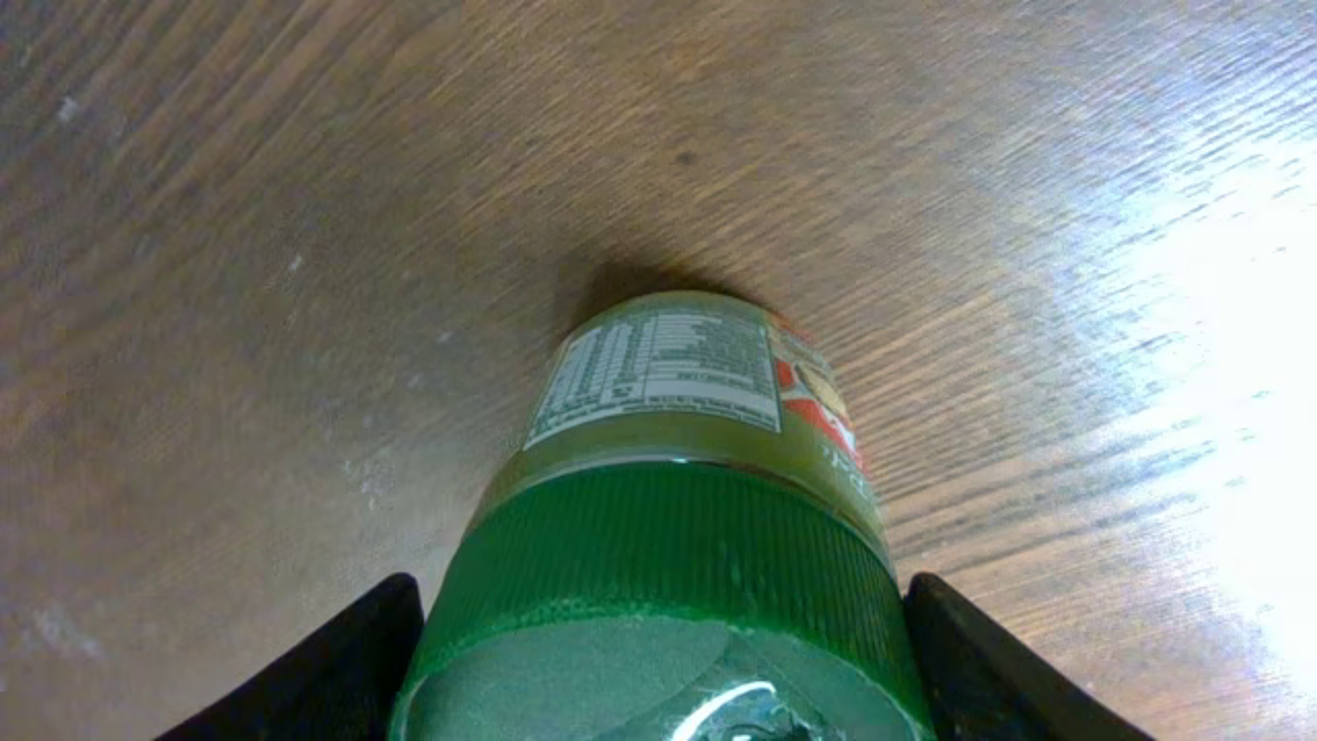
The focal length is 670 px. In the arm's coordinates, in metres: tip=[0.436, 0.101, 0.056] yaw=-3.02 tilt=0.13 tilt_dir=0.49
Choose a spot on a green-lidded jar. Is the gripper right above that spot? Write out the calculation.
Green-lidded jar: at (669, 600)
Spot straight below the gripper: (686, 397)
Error right in the image ≈ 0.005 m (as if seen from straight overhead; perspective puts the point's pixel left of the landing spot)
Error up in the image ≈ 0.026 m (as if seen from straight overhead; perspective puts the point's pixel below the landing spot)
Image right, in the arm's axes = (cos(yaw), sin(yaw)) = (cos(-3.02), sin(-3.02)) = (-0.993, -0.121)
Image up, in the arm's axes = (-sin(yaw), cos(yaw)) = (0.121, -0.993)
Move = error right · image right + error up · image up = 0.005 · (-0.993, -0.121) + 0.026 · (0.121, -0.993) = (-0.002, -0.026) m
Goal = tip + move = (0.436, 0.101) + (-0.002, -0.026) = (0.434, 0.075) m
Distance to move = √((-0.002)² + (-0.026)²) = 0.026 m
Lined up (within 0.02 m)? 0.026 ≥ 0.02, so no
